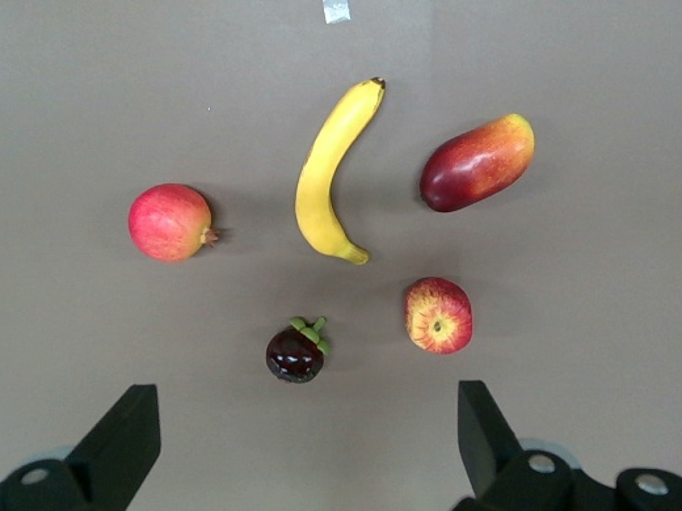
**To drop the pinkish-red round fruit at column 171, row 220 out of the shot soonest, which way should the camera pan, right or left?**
Right

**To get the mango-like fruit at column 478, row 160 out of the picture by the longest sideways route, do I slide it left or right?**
Left

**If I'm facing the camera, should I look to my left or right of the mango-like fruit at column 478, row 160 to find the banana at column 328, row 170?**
Right

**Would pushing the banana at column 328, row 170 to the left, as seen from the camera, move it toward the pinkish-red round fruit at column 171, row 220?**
Yes

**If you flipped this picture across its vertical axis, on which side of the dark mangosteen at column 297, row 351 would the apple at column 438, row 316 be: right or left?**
Left

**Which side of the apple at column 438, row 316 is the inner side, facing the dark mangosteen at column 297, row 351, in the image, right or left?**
Left

